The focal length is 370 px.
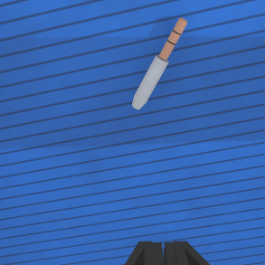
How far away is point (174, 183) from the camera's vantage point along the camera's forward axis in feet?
1.02

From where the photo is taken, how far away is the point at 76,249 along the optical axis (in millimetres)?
350

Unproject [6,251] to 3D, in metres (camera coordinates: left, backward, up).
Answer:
(0.122, -0.352, -0.115)

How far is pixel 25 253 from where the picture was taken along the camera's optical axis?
353 mm

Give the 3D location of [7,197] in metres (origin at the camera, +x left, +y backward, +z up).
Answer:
(0.110, -0.321, -0.058)

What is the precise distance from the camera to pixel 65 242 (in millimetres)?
345

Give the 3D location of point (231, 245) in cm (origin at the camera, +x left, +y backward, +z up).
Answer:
(-9.1, -34.5, -10.5)

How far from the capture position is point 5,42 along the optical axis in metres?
0.26

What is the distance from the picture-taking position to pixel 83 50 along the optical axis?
259 millimetres

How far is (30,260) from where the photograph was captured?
1.171ft

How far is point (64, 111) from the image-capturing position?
0.923 ft

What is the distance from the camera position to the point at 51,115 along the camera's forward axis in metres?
0.28
